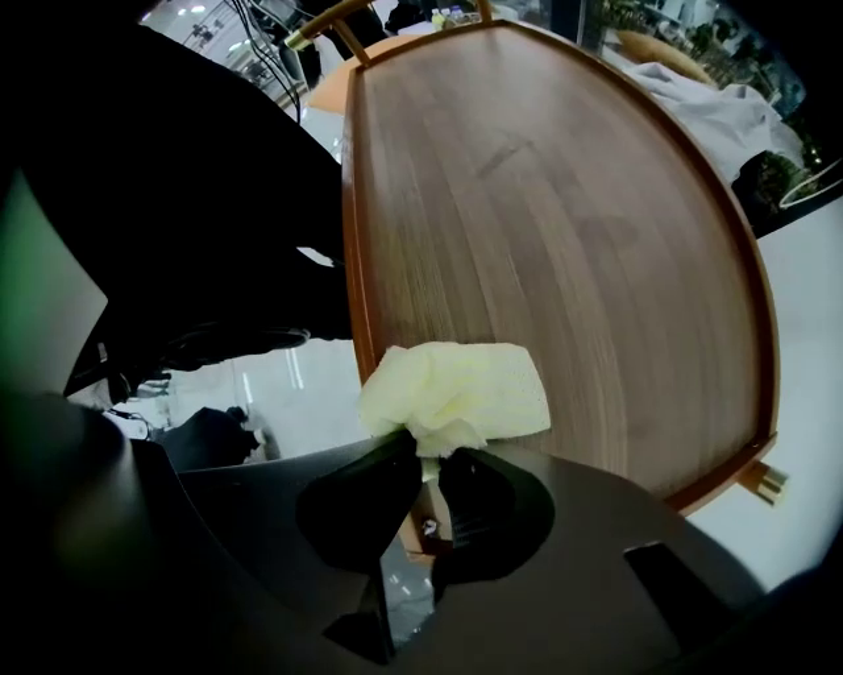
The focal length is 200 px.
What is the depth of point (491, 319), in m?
0.10
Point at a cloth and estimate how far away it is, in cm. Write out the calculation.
Location: (455, 394)
Endpoints: (454, 343), (454, 450)
Size in the image = 450 - 343 = 107 px
True size ≈ 5.3 cm
Depth = focal length * true size / size in the image = 200 * 5.3 / 107 = 9.9 cm
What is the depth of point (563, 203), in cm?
9.4
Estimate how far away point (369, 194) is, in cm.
13.7
